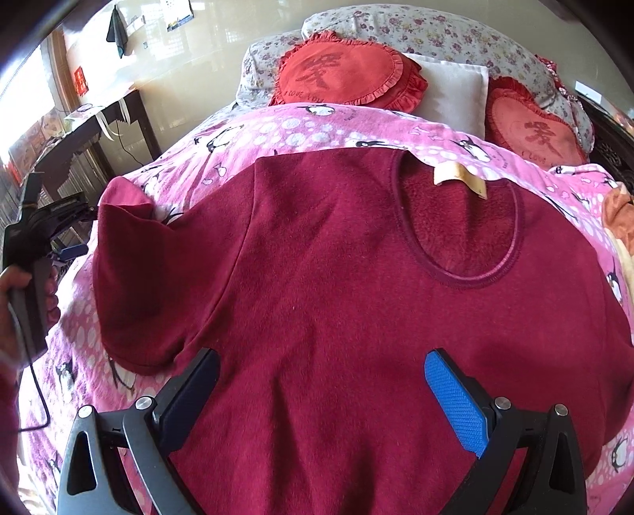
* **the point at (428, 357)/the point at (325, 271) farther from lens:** The point at (325, 271)
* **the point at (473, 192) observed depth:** 15.0 centimetres
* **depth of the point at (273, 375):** 14.5 centimetres
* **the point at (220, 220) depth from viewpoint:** 18.8 centimetres
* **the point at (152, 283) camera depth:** 17.2 centimetres
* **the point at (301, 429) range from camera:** 12.7 centimetres
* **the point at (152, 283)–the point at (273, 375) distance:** 12.8 centimetres
